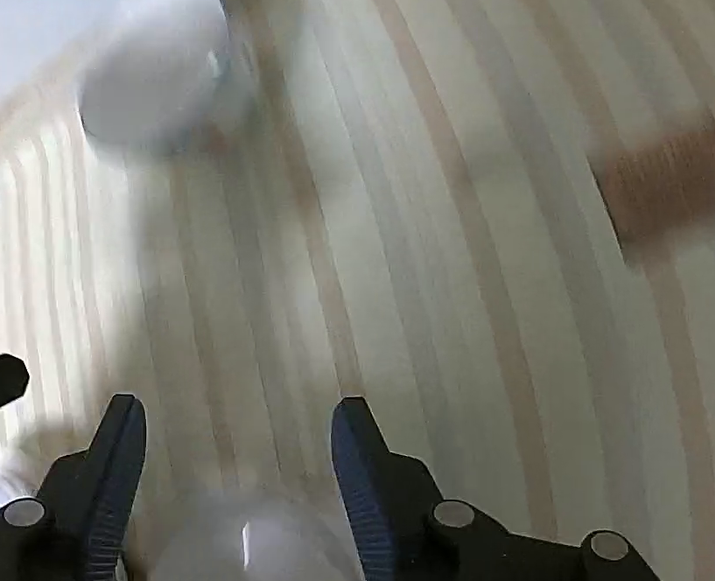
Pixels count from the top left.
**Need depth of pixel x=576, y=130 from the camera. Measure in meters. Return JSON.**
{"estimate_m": 0.236}

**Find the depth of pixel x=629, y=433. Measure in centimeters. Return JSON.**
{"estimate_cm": 21.6}

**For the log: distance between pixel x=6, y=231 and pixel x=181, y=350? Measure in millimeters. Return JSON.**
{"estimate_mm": 231}

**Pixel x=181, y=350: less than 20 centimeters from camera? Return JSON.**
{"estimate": false}

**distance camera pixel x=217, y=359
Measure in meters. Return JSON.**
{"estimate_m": 0.298}

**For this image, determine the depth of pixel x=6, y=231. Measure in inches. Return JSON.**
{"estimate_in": 15.5}

